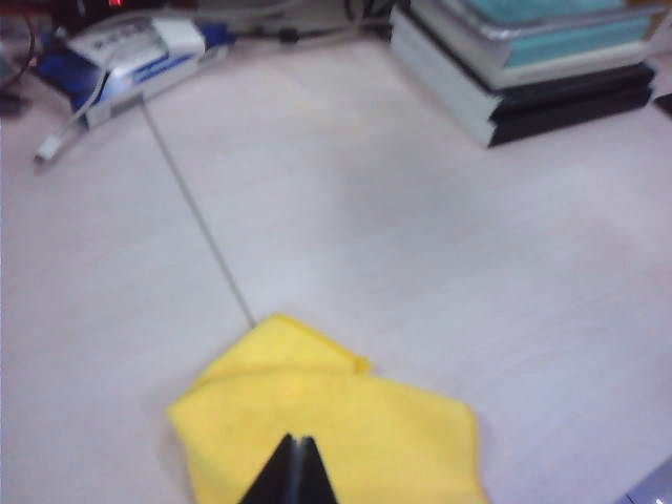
closer to camera: point x=568, y=98 or point x=193, y=424?
A: point x=193, y=424 B: point x=568, y=98
A
closer to camera: point x=108, y=389 or point x=373, y=226?
A: point x=373, y=226 B: point x=108, y=389
B
closer to camera: point x=489, y=444 or point x=49, y=130?
A: point x=49, y=130 B: point x=489, y=444
B
